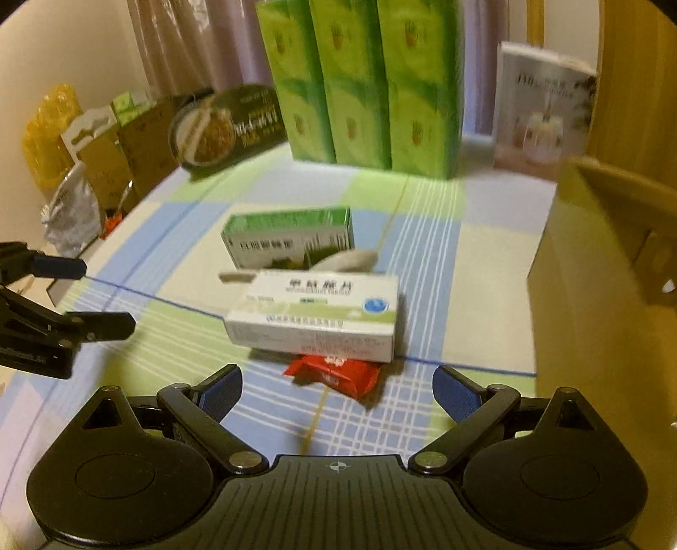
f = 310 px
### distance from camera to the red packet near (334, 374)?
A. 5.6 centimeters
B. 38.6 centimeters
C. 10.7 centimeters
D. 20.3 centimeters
D. 20.3 centimeters

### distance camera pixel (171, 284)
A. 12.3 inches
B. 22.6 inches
A. 12.3 inches

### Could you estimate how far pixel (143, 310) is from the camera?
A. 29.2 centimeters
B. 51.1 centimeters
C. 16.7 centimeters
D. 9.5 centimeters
A. 29.2 centimeters

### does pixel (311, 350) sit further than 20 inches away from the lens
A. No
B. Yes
A. No

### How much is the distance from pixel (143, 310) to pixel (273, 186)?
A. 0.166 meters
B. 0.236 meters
B. 0.236 meters

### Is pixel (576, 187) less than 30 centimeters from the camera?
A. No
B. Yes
B. Yes

